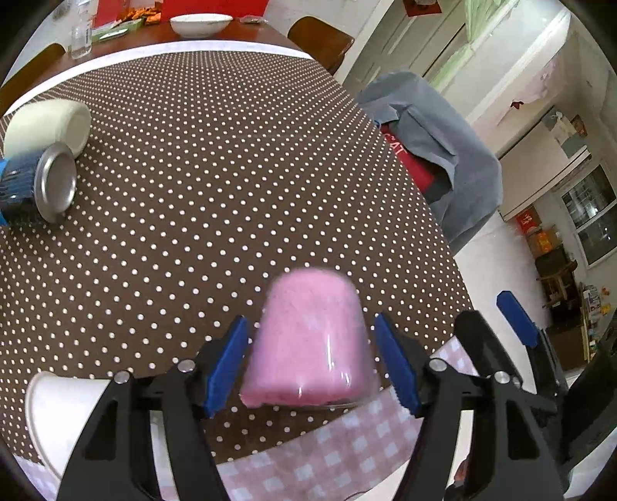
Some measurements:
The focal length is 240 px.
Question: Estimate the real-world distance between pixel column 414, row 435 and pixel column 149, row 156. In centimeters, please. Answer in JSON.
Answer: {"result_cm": 35.4}

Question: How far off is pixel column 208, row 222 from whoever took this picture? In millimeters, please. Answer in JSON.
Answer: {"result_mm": 170}

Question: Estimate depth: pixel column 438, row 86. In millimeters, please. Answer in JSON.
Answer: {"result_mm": 1339}

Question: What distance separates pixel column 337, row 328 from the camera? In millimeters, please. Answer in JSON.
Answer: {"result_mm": 104}

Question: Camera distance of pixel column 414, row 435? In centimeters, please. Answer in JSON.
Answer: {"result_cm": 15.1}

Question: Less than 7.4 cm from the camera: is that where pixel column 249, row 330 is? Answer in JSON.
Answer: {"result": false}

